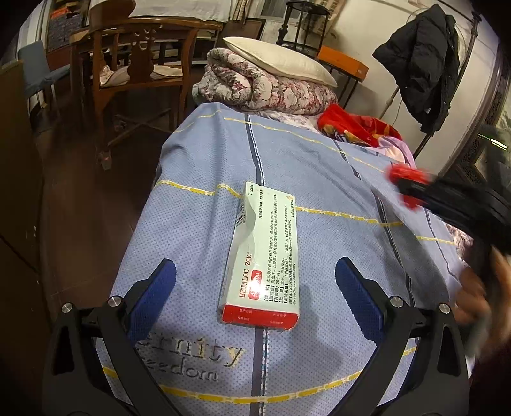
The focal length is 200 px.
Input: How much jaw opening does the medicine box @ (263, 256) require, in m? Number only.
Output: 0.047
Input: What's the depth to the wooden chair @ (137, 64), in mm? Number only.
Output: 491
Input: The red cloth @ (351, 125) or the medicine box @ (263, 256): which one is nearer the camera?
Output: medicine box
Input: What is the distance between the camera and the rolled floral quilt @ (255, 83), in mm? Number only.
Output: 698
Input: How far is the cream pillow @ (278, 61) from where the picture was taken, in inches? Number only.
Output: 28.7
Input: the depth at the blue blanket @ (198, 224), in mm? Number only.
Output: 146
